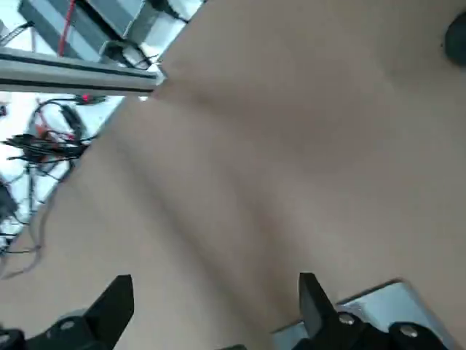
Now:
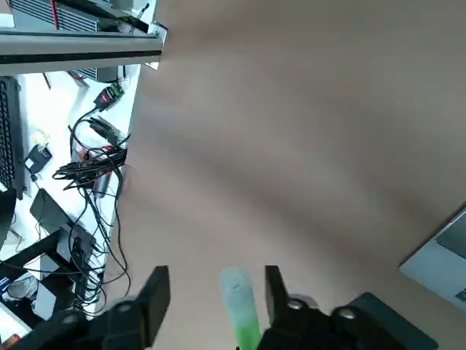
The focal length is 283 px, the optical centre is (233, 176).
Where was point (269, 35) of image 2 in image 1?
[243, 126]
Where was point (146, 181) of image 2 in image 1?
[94, 182]
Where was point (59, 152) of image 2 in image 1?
[16, 115]
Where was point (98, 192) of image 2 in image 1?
[41, 171]
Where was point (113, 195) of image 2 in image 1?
[56, 178]
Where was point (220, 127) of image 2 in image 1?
[177, 172]
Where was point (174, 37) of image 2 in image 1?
[171, 84]
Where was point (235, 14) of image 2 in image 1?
[224, 97]
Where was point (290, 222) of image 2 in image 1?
[204, 268]
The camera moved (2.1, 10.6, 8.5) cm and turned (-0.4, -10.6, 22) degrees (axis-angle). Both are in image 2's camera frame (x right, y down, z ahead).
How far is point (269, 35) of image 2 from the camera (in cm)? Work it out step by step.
Match in image 1: (243, 126)
Lens distortion: small
With the camera's turn undone = (243, 126) rotated by (0.4, 10.6, -22) degrees = (275, 113)
Shift in y = 113 - 35 = 78 px
Pixels from centre = 113 - 176 = -63 px
Depth = (focal length * move down - pixels from centre * move ahead) / shift = (283 * 10.6 - (-63) * 8.5) / 78 = (2999.8 - (-535.5)) / 78 = 3535.3 / 78 = 45.3 cm
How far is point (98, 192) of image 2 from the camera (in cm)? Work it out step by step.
Match in image 1: (41, 171)
Lens distortion: small
With the camera's turn undone = (41, 171) rotated by (0.4, 10.6, -22) degrees = (119, 226)
Shift in y = 226 - 192 = 34 px
Pixels from centre = 226 - 176 = 50 px
Depth = (focal length * move down - pixels from centre * move ahead) / shift = (283 * 10.6 - 50 * 8.5) / 34 = (2999.8 - 425) / 34 = 2574.8 / 34 = 75.7 cm
